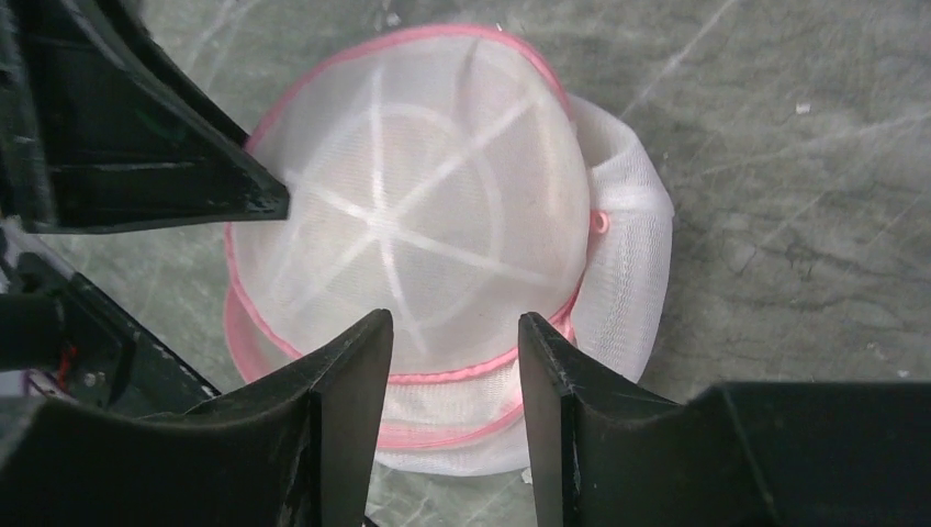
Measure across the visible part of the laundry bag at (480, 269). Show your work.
Actual size ≈ 18.8 cm
Endpoints: (255, 132), (642, 368)
Apparent size = √((642 − 255)² + (368 − 132)²) = 453 px
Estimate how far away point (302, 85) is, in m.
0.21
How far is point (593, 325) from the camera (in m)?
0.17
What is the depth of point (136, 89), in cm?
16.3
